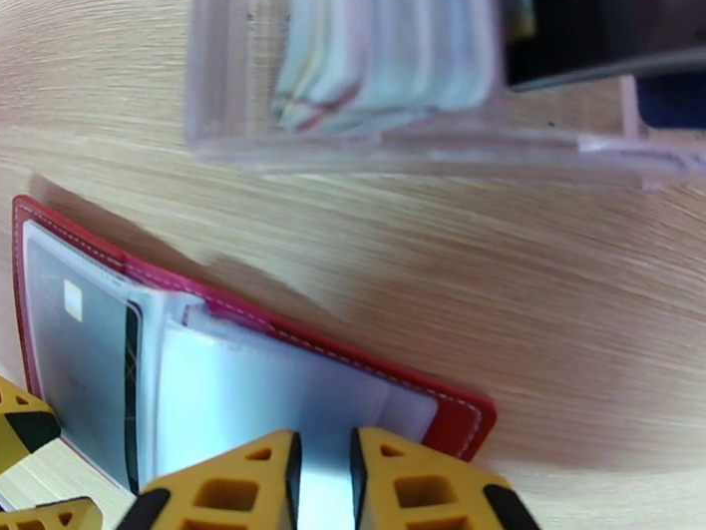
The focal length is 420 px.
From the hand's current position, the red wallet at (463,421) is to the right.
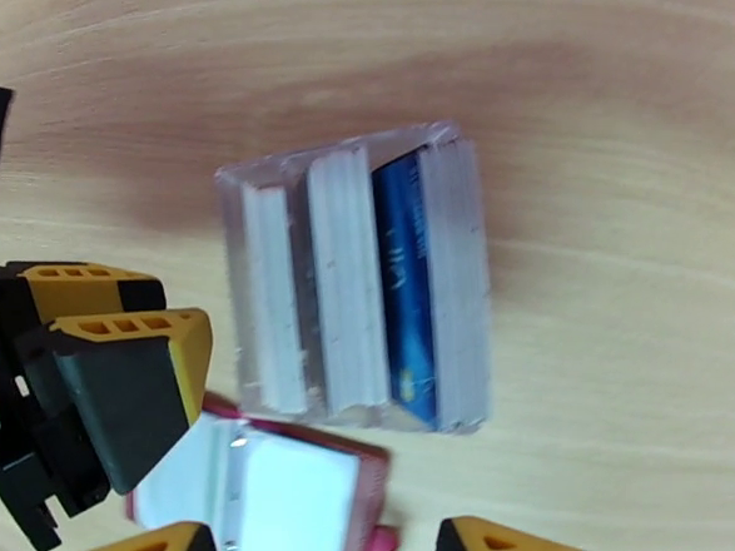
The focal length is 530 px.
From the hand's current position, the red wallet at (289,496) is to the left.
